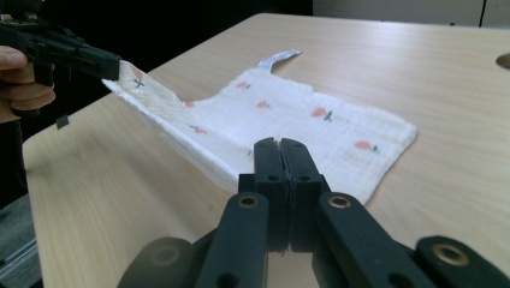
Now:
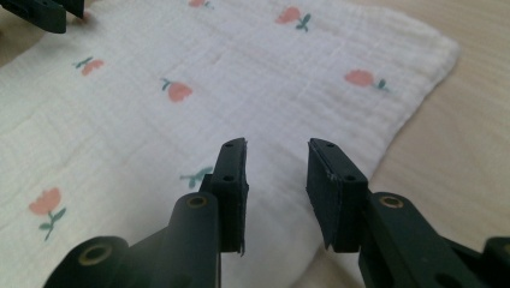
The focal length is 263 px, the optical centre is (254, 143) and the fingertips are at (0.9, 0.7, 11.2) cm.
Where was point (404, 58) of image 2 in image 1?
[387, 134]
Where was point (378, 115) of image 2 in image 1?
[374, 164]
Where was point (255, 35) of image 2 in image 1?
[300, 123]
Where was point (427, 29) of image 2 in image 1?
[398, 119]
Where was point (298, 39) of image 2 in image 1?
[326, 125]
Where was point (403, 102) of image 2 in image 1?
[387, 157]
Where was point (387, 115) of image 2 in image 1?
[379, 164]
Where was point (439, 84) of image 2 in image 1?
[408, 147]
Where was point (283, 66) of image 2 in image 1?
[318, 140]
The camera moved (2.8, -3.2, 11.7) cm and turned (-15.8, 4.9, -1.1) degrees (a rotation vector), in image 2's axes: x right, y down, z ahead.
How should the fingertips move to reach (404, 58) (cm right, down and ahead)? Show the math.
Same point in image 1: (387, 134)
Lens distortion: small
With the camera's turn undone = (387, 134) rotated by (15.8, -4.9, 1.1) degrees = (366, 63)
Disparity in x = 366 − 404 = -38 px
Pixels from centre = 366 − 254 = 112 px
Depth = (focal length × move right − pixels from centre × move ahead) ÷ disparity = (263 × 2.8 − 112 × 11.7) ÷ (-38) = (736.4 − 1310.4) ÷ (-38) = -574 ÷ (-38) = 15.1 cm
Right of the camera = (x − centre x) × depth ÷ focal length = (404 − 254) × 15.1 ÷ 263 = 8.6 cm
Down from the camera = (y − centre y) × depth ÷ focal length = (58 − 143) × 15.1 ÷ 263 = -4.9 cm
From the fingertips = (right, down, depth) − fingertips = (8.6, -4.9, 15.1) − (0.9, 0.7, 11.2) = (7.7, -5.6, 3.9) cm
Between the fingers? no
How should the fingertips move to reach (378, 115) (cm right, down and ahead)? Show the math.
Same point in image 1: (374, 164)
Lens distortion: small
With the camera's turn undone = (374, 164) rotated by (15.8, -4.9, 1.1) degrees = (350, 93)
Disparity in x = 350 − 378 = -28 px
Pixels from centre = 350 − 254 = 96 px
Depth = (focal length × move right − pixels from centre × move ahead) ÷ disparity = (263 × 2.8 − 96 × 11.7) ÷ (-28) = (736.4 − 1123.2) ÷ (-28) = -386.8 ÷ (-28) = 13.8 cm
Right of the camera = (x − centre x) × depth ÷ focal length = (378 − 254) × 13.8 ÷ 263 = 6.5 cm
Down from the camera = (y − centre y) × depth ÷ focal length = (115 − 143) × 13.8 ÷ 263 = -1.5 cm
From the fingertips = (right, down, depth) − fingertips = (6.5, -1.5, 13.8) − (0.9, 0.7, 11.2) = (5.6, -2.2, 2.6) cm
Between the fingers? no
